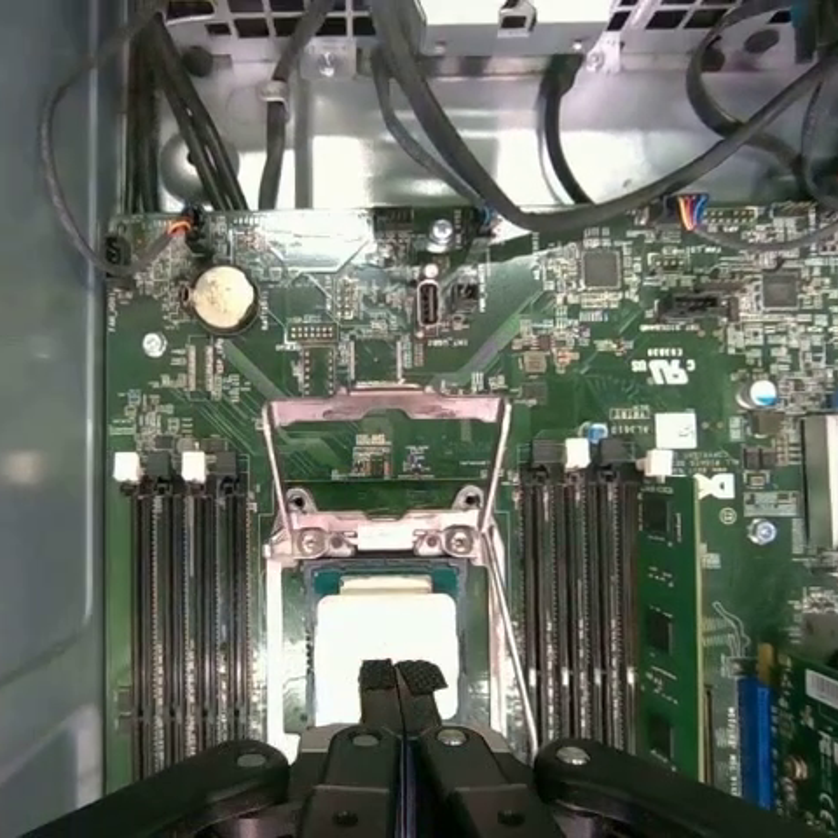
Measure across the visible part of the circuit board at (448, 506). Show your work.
Real size ≈ 22.4 cm
Opposite edges: (107, 506), (803, 506)
Size in pixels = 803 − 107 = 696 px
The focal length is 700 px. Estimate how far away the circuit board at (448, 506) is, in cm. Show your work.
Distance from the camera = focal length × real size / size in pixels = 700 × 22.4 / 696 = 22.5 cm
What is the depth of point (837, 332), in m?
0.223
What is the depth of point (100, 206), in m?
0.226
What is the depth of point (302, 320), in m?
0.226
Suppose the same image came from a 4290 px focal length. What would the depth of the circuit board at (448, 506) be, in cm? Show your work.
Distance from the camera = focal length × real size / size in pixels = 4290 × 22.4 / 696 = 138.1 cm
